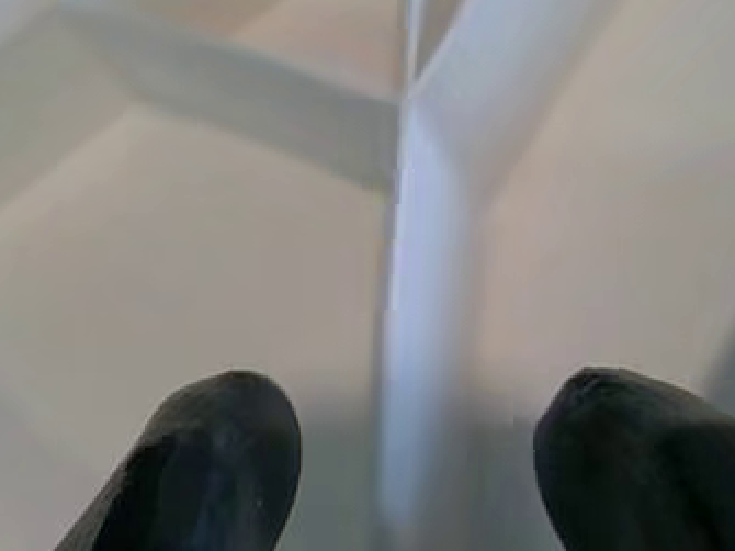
Compute the depth of the spot at pixel (196, 514) in camera coordinates.
(a) 32.4 centimetres
(b) 15.0 centimetres
(c) 6.9 centimetres
(d) 70.0 centimetres
Answer: (c)
Next, the distance between the spot at pixel (211, 523) and the spot at pixel (150, 488).
Answer: 0.6 centimetres.
Which is further into the scene, the spot at pixel (613, 40) or the spot at pixel (154, 512)?
(a) the spot at pixel (613, 40)
(b) the spot at pixel (154, 512)
Answer: (a)
Give me the depth of the spot at pixel (196, 549).
(a) 6.7 centimetres
(b) 3.5 centimetres
Answer: (a)
Checking: how far is the spot at pixel (150, 488) from my camera right now?
(a) 9.9 centimetres
(b) 7.1 centimetres
Answer: (b)
How far away does the spot at pixel (211, 523) sit from the point where this was shot?
(a) 7.0 centimetres
(b) 9.9 centimetres
(c) 5.0 centimetres
Answer: (a)
what's the real distance the spot at pixel (154, 512) to the spot at pixel (187, 508)
Answer: 0.3 centimetres.
